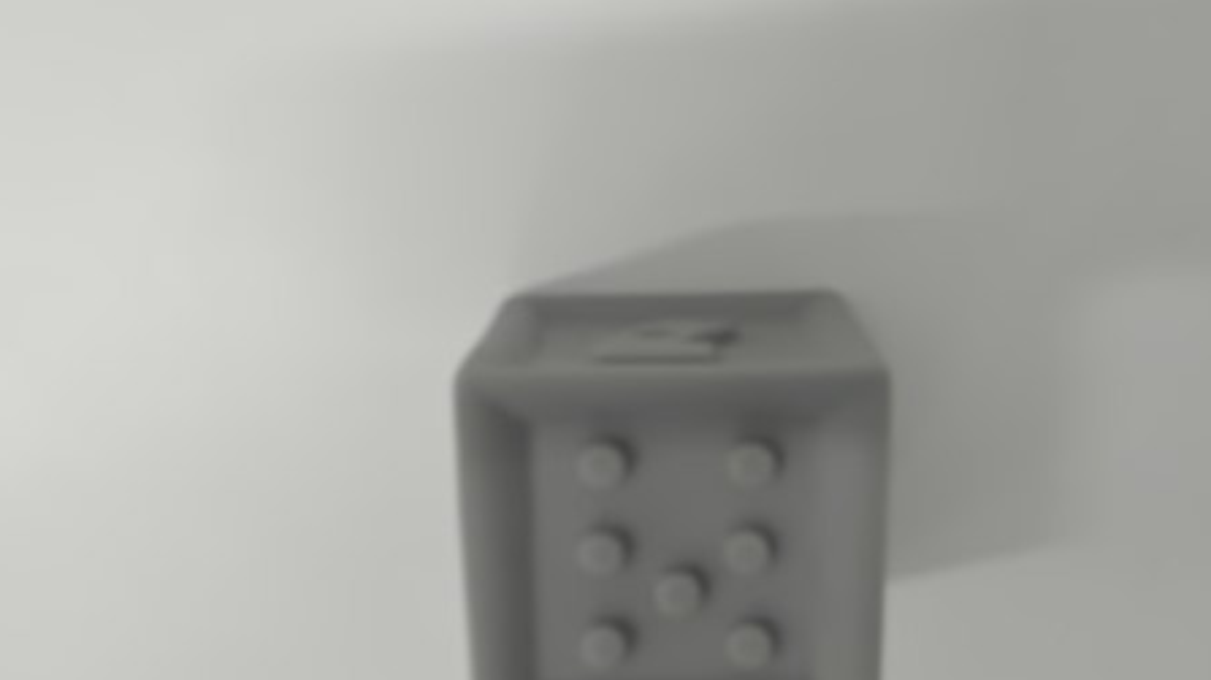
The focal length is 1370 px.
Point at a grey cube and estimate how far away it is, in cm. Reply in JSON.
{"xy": [673, 456], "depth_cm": 17.7}
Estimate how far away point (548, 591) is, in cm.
18.3
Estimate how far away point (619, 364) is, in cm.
18.1
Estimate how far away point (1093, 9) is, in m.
0.208
